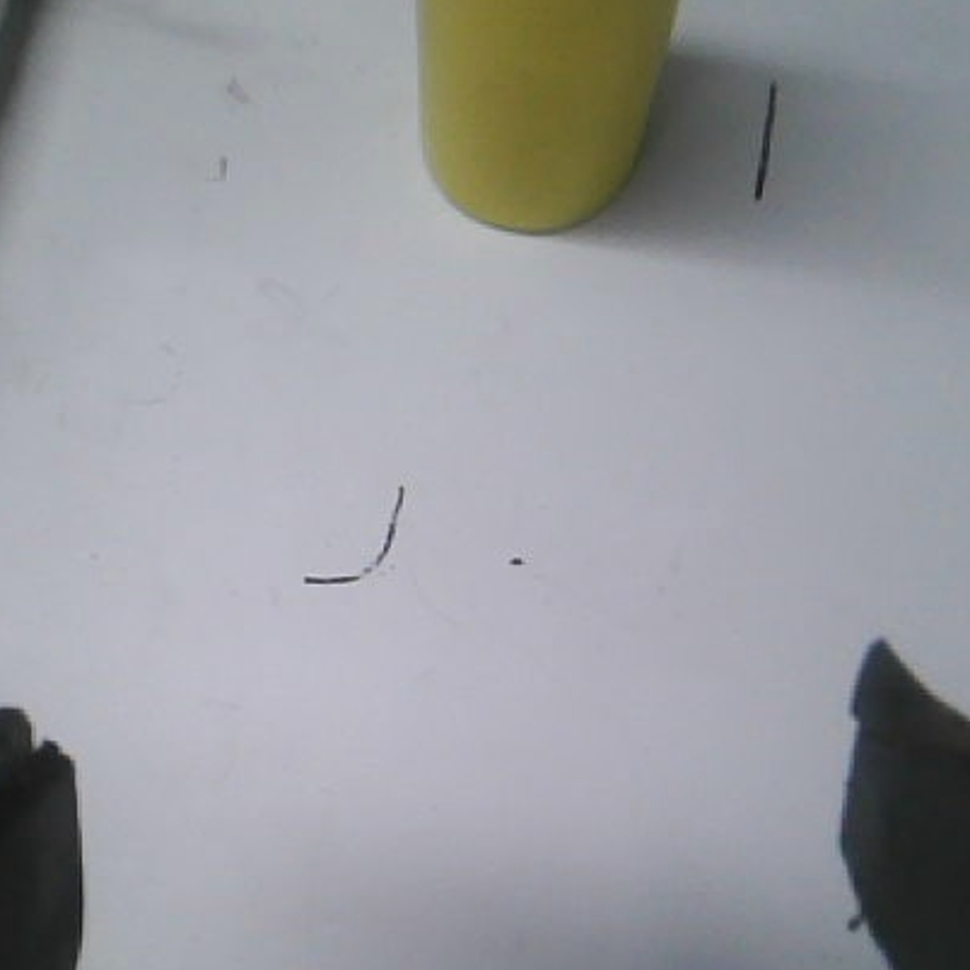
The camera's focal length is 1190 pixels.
<question>I need to know whether the yellow bottle @ (546, 6) is less than 400 millimeters from the hand's fingertips. Reply YES or NO.</question>
<answer>YES</answer>
